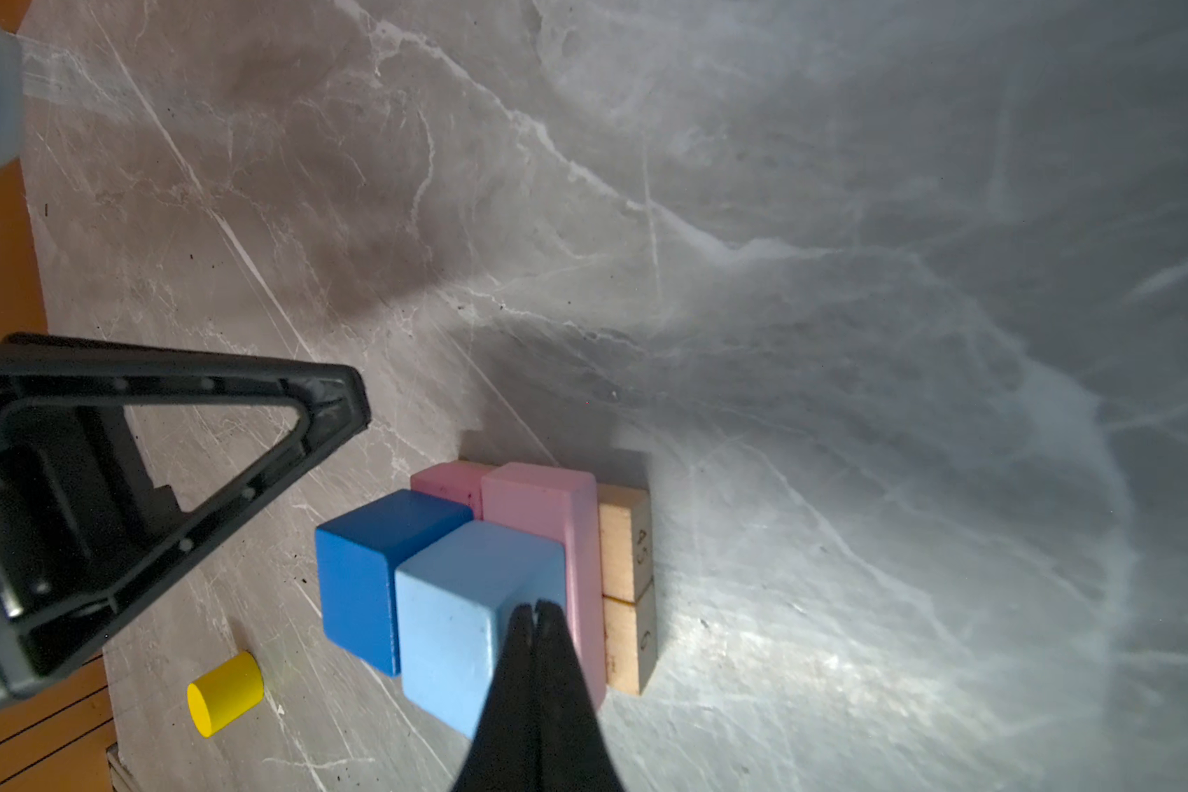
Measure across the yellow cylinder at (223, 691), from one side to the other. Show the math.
True size ≈ 3.0 cm
Edge pixels: (210, 671), (239, 715)
Size in pixels = √((239 − 210)² + (715 − 671)²) = 53 px
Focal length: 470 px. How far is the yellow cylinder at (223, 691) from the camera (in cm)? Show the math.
Distance = focal length × true size ÷ size in pixels = 470 × 3.0 ÷ 53 = 26.6 cm
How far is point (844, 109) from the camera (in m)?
0.101
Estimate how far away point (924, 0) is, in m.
0.092
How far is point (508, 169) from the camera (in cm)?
15.1
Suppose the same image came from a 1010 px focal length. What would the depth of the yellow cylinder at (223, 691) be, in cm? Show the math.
Distance = focal length × true size ÷ size in pixels = 1010 × 3.0 ÷ 53 = 57.2 cm
